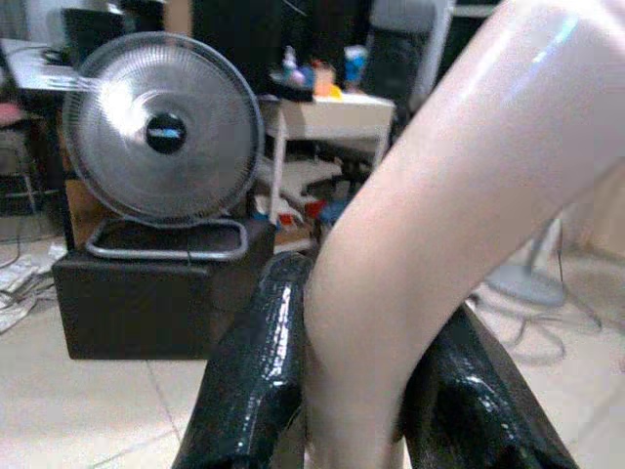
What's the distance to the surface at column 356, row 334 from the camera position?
Approx. 5.9 cm
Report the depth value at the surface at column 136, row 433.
Approx. 85.6 cm
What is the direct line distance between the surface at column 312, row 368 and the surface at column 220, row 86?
Approx. 94.6 cm
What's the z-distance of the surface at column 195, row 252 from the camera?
Approx. 95.3 cm
